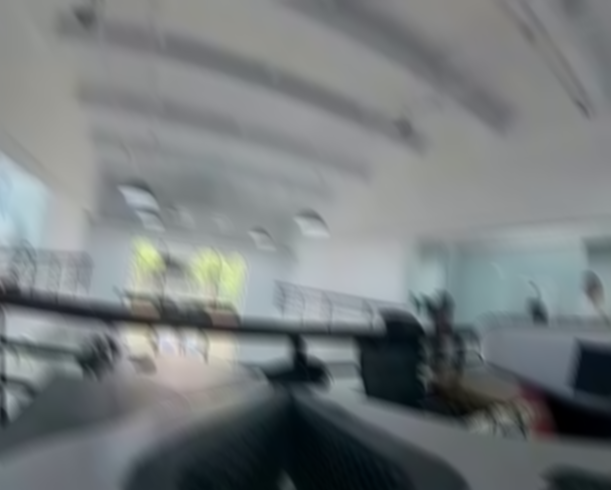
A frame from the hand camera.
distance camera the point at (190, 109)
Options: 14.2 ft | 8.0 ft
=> 14.2 ft
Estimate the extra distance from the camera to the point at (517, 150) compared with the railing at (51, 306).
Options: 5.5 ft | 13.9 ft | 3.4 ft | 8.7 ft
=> 8.7 ft
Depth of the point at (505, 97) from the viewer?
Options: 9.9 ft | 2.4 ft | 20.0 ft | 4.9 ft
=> 9.9 ft
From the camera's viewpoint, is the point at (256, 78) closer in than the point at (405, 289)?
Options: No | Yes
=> Yes
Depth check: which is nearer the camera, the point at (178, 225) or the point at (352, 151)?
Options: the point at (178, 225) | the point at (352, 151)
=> the point at (352, 151)
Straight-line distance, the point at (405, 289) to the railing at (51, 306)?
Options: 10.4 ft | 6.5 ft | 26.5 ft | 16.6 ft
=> 16.6 ft
